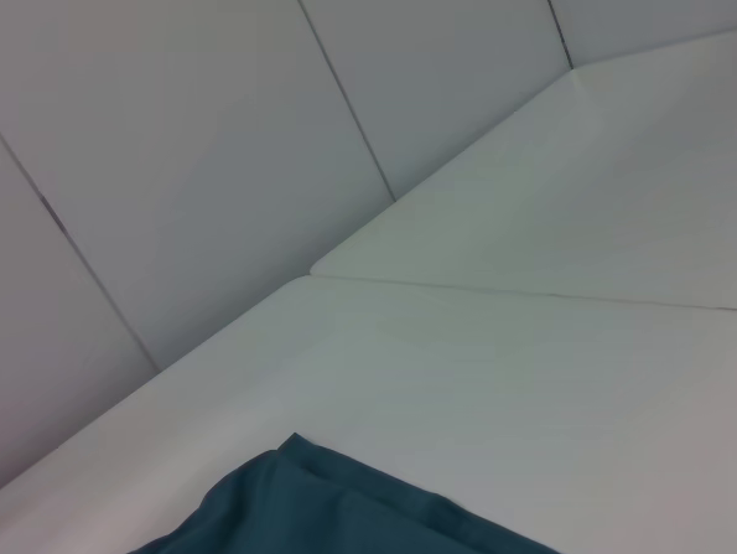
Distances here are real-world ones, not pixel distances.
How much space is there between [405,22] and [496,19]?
0.161 metres

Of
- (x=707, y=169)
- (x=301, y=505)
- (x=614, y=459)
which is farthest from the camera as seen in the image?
(x=707, y=169)

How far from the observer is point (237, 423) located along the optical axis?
26.32 inches

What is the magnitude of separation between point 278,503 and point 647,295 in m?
0.299

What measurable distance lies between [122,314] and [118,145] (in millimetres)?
197

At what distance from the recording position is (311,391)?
2.147 feet

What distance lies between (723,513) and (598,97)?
761 millimetres

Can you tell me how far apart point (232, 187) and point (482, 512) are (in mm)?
623

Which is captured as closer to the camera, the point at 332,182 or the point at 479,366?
the point at 479,366

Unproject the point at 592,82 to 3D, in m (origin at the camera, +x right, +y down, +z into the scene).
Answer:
(0.323, -0.280, 1.081)

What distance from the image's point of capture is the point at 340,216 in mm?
1030

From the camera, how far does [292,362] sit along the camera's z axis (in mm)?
725

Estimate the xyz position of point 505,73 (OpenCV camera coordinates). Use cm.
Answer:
(20.9, -30.9, 113.9)

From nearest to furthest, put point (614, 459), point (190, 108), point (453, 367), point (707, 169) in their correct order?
point (614, 459)
point (453, 367)
point (707, 169)
point (190, 108)

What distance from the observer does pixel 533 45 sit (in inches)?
45.56

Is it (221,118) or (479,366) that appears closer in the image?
(479,366)

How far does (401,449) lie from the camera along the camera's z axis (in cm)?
51.6

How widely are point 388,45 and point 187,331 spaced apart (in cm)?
46.9

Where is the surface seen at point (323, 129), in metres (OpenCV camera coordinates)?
(-0.059, -0.196, 0.999)

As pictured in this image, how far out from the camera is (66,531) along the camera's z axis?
2.106 feet

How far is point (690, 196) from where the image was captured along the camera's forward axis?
0.645 meters

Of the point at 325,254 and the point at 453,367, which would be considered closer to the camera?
the point at 453,367

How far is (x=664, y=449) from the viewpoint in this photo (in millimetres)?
405
